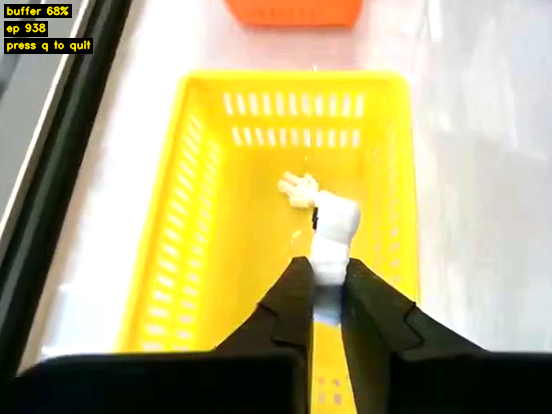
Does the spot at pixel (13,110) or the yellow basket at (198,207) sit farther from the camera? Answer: The spot at pixel (13,110) is further.
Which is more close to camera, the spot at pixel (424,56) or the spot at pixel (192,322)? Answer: It looks like the spot at pixel (192,322) is nearer.
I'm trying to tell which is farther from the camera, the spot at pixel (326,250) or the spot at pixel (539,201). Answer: the spot at pixel (539,201)
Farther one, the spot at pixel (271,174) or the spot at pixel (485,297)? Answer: I'd go with the spot at pixel (271,174).
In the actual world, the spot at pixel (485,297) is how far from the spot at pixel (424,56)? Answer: Around 16.3 cm.
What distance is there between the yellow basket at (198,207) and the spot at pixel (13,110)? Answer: Around 17.4 cm.
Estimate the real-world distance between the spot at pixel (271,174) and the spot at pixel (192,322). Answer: Estimated: 9.5 cm.
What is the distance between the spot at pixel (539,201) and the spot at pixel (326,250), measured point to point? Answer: I'd say 17.1 cm.
